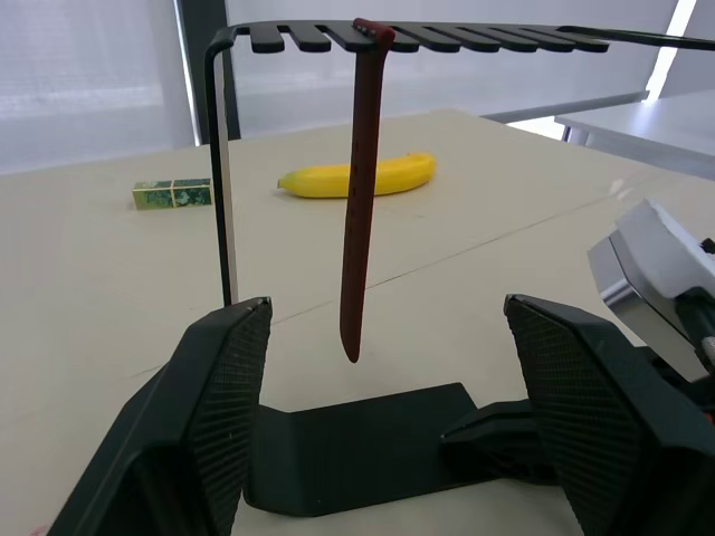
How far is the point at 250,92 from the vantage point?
0.78m

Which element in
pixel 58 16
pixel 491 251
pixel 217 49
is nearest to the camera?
pixel 217 49

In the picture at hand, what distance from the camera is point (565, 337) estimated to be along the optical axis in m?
0.08

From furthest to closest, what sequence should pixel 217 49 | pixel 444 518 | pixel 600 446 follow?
pixel 444 518
pixel 217 49
pixel 600 446

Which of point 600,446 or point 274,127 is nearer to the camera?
point 600,446

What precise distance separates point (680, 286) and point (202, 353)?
123 mm

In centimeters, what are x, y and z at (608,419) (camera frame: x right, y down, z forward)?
(3.8, 2.2, 6.4)

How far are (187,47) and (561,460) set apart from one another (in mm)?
776

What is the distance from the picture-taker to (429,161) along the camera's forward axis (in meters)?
0.48

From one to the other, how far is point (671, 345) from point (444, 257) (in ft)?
0.77

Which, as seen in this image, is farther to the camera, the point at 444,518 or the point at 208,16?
the point at 208,16

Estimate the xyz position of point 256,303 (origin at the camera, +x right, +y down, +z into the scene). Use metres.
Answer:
(-0.021, 0.007, 0.095)

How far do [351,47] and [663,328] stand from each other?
11.8 centimetres

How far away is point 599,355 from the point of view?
0.223ft

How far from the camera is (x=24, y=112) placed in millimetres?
621

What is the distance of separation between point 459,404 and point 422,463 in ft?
0.14

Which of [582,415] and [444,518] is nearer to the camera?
[582,415]

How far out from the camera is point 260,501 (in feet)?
0.58

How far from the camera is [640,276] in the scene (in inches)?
4.91

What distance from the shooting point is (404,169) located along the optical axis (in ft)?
1.52

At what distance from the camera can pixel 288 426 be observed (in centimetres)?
20.8

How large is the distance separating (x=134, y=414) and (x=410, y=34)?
9.5 centimetres

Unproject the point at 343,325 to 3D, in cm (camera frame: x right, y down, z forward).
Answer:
(-0.3, 2.0, 15.6)
